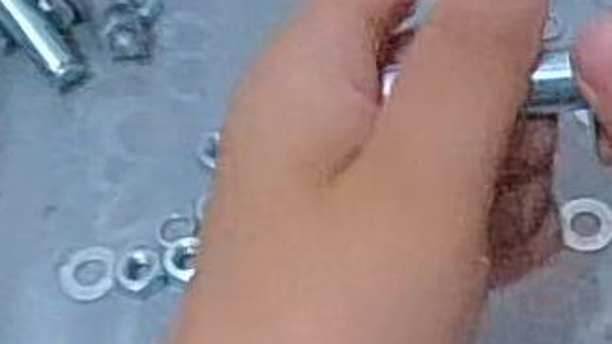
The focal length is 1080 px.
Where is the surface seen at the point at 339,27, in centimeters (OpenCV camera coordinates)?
(0.6, -2.6, 19.2)

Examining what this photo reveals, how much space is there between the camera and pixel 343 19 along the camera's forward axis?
192mm

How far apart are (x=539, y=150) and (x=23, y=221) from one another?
17.5 centimetres

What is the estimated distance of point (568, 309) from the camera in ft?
0.900

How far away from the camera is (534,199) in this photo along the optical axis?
208mm

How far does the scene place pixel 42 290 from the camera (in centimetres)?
31.0

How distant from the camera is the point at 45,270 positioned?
0.315 m

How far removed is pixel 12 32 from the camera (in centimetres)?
35.4

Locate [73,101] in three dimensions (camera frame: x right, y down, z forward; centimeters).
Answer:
(-7.1, -2.2, 34.7)

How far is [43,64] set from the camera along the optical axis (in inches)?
13.64

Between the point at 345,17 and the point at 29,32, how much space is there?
18.0cm

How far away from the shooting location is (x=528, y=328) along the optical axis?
27.7 cm

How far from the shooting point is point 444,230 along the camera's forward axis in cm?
17.7

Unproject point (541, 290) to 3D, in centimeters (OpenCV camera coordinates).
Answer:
(6.1, 3.1, 27.9)
